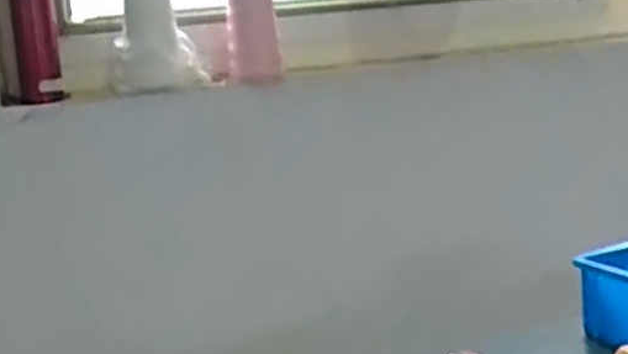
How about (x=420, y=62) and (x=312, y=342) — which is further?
(x=312, y=342)

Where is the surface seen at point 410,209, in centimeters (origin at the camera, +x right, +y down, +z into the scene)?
(18.0, 6.0, 157.9)

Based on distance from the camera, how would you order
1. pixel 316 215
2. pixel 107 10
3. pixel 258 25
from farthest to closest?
pixel 316 215 → pixel 107 10 → pixel 258 25

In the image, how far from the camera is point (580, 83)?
1.53 m

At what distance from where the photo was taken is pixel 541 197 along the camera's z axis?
160.5 centimetres

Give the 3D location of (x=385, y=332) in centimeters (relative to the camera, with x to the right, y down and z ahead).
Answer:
(13.8, 30.0, 163.4)

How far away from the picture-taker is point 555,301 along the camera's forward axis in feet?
5.36

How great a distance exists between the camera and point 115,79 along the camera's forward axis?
1233mm

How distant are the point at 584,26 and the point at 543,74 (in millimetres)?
106

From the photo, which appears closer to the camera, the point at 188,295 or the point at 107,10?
the point at 107,10

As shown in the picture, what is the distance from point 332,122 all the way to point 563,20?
447mm

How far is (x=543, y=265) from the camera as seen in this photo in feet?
5.37

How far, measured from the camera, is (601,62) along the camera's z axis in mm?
1519

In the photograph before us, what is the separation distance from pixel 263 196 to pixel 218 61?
317 mm

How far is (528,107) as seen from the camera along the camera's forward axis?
153.1 cm

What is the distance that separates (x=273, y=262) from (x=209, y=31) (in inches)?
19.27

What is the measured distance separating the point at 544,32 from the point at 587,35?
0.08 m

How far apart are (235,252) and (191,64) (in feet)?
1.60

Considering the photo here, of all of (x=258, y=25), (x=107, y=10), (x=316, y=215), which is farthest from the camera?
(x=316, y=215)

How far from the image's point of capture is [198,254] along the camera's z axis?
157.2cm

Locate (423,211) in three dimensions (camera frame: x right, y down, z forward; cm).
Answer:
(20.5, 6.4, 157.9)

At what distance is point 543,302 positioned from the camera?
1.64m
